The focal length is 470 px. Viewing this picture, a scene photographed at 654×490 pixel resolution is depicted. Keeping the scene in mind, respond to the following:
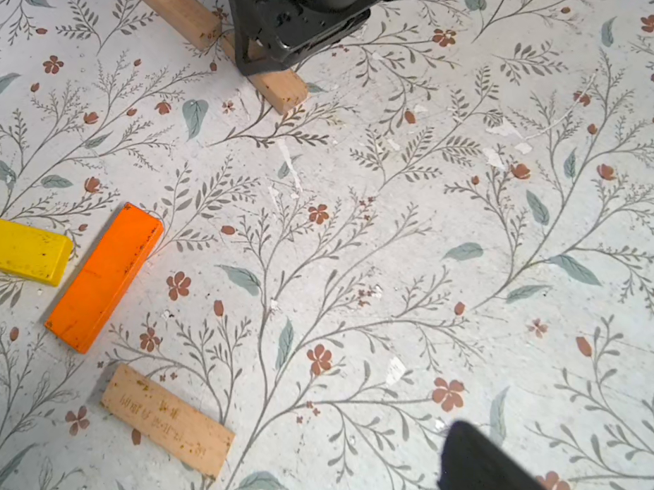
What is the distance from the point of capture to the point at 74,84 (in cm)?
32.2

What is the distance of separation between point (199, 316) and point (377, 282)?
4.48 inches

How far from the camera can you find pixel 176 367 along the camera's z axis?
28.2cm

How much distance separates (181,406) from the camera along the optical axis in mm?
263

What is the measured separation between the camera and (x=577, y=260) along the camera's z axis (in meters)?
0.355

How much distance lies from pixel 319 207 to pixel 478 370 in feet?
0.416

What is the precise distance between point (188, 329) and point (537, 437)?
0.201 m

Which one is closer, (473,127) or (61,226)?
(61,226)

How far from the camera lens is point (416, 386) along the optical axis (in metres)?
0.310

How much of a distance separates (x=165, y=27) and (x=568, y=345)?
34.2 centimetres

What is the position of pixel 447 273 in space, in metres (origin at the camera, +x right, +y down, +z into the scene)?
(0.070, 0.014, 0.335)

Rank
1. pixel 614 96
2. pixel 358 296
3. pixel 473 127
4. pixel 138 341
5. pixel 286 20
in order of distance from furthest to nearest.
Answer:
pixel 614 96 → pixel 473 127 → pixel 358 296 → pixel 138 341 → pixel 286 20

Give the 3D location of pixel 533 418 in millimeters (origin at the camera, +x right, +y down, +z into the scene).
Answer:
(107, 87, 318)

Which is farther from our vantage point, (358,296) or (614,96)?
(614,96)

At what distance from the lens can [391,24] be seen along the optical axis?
1.283 ft

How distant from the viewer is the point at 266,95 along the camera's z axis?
342 millimetres

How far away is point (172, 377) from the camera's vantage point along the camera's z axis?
28.0cm

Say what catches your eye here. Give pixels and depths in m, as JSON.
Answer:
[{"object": "yellow block", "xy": [0, 244], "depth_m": 0.264}]
